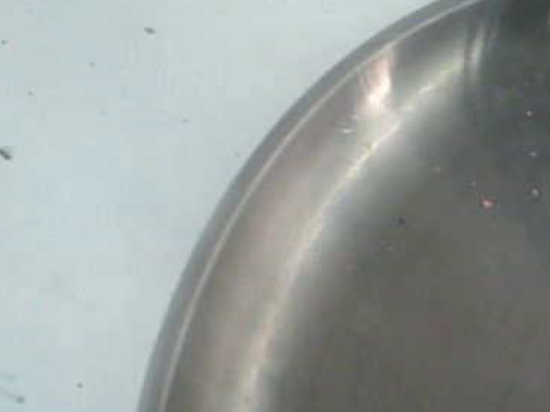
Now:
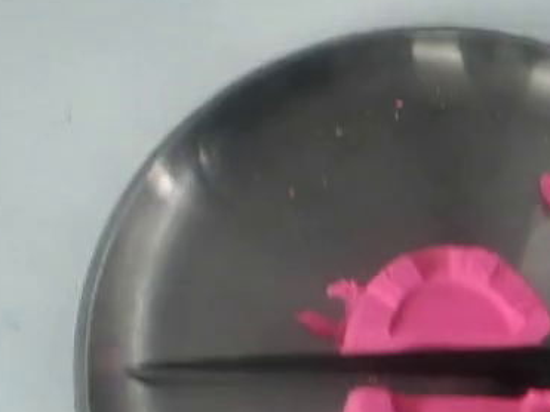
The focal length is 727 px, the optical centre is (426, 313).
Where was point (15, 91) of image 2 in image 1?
out of view
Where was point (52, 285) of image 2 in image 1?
[88, 325]
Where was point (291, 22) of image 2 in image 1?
out of view
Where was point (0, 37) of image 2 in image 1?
out of view
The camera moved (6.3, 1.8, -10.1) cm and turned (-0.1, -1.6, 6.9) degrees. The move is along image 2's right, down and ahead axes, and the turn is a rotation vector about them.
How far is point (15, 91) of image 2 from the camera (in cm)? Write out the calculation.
Same point in image 1: out of view, so can't triangulate
Estimated depth ≈ 25.6 cm
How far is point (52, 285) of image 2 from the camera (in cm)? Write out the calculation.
Same point in image 1: (88, 325)
Lens distortion: small
Corrected for the turn = (88, 325) rotated by (0.1, 1.6, -6.9) degrees = (116, 362)
Disparity in y = 362 − 285 = 77 px
Pixels from centre = 362 − 313 = 49 px
Depth = (focal length × move down − pixels from centre × move ahead) / disparity = (727 × 1.8 − 49 × (-10.1)) / 77 = (1308.6 − (-494.9)) / 77 = 1803.5 / 77 = 23.4 cm
